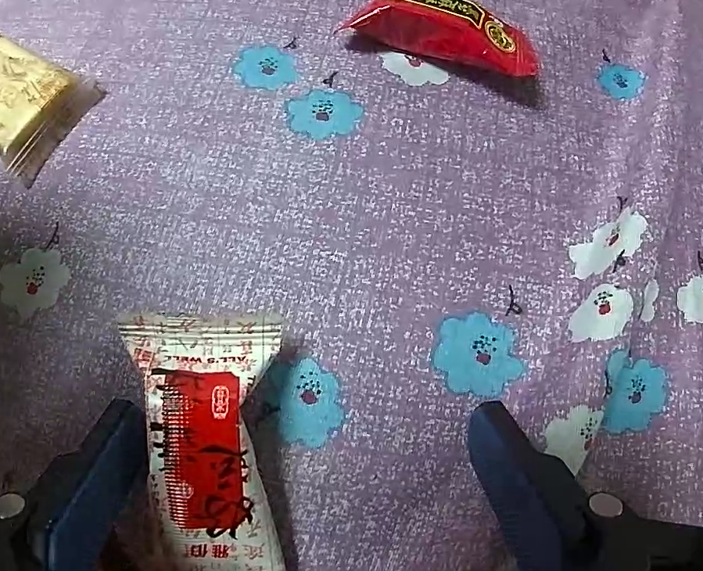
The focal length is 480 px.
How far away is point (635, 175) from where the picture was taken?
0.135m

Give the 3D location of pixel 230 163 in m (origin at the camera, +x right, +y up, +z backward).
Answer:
(-0.036, 0.037, -0.138)

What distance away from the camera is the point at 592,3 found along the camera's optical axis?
176mm

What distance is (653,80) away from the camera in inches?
6.00

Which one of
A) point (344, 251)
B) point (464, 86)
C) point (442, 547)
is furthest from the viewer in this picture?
point (464, 86)

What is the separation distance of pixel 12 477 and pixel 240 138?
123 mm

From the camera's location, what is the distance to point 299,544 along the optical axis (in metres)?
0.109

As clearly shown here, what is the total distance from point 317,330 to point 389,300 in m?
0.021

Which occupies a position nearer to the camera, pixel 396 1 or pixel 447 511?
pixel 447 511

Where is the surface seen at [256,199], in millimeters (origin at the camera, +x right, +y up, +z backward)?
(-27, 25, -135)

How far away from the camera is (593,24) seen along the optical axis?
0.561 feet

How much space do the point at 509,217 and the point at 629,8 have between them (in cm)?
15.0

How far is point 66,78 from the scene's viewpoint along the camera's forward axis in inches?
5.20

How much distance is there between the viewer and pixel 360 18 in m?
0.145

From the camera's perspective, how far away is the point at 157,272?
0.126 meters

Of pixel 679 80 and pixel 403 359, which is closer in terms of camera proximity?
pixel 403 359

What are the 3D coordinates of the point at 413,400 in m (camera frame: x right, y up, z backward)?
(0.016, -0.030, -0.122)

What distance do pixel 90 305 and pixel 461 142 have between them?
0.123m

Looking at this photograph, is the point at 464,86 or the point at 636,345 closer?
the point at 636,345

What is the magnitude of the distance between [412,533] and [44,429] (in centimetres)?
10.3

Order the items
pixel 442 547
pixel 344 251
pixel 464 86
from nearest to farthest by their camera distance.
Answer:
1. pixel 442 547
2. pixel 344 251
3. pixel 464 86

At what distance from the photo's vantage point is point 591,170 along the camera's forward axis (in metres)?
0.148

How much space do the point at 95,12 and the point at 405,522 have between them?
0.212m
